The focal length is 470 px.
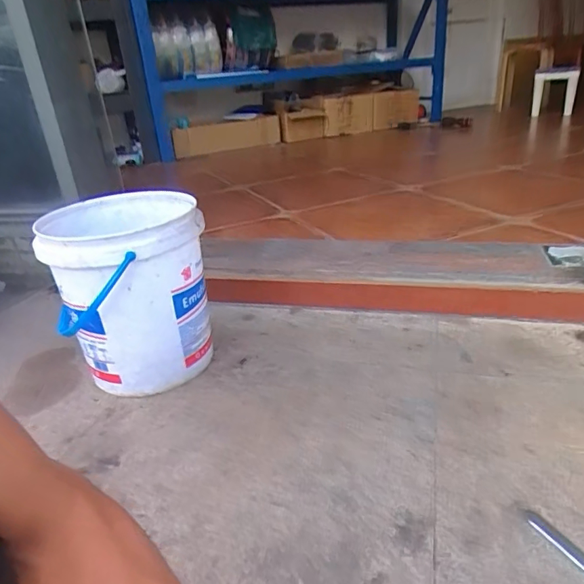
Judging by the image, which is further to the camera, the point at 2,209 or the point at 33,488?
the point at 2,209

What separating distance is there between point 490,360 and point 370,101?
2.082 metres

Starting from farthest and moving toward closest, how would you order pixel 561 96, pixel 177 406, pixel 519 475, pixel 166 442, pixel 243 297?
pixel 561 96 > pixel 243 297 > pixel 177 406 > pixel 166 442 > pixel 519 475

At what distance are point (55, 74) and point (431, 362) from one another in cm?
111.7

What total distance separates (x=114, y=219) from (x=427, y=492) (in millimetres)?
800

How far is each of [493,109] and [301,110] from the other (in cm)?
105.1

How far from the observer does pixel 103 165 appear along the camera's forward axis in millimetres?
1368

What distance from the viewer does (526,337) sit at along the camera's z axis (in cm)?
93.8

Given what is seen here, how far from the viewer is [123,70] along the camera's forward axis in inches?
92.09

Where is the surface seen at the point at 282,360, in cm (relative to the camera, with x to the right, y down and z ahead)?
(-2.1, 14.3, 98.4)

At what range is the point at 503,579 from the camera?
21.44 inches

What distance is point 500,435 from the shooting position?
736mm

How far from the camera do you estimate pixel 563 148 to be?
81.98 inches

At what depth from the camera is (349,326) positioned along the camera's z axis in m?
1.077

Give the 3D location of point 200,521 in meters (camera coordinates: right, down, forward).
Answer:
(-0.128, 0.321, 0.656)

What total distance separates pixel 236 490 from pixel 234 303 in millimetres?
599

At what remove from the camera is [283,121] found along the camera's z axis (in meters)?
2.715

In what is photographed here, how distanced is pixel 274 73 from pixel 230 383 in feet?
6.890

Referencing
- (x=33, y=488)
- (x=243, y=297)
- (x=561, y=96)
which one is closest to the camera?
(x=33, y=488)

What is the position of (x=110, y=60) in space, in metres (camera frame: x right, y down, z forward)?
(-0.943, -1.199, 2.428)

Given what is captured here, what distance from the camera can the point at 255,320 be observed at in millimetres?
1153

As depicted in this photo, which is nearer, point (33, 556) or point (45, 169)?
point (33, 556)

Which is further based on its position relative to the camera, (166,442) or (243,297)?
(243,297)
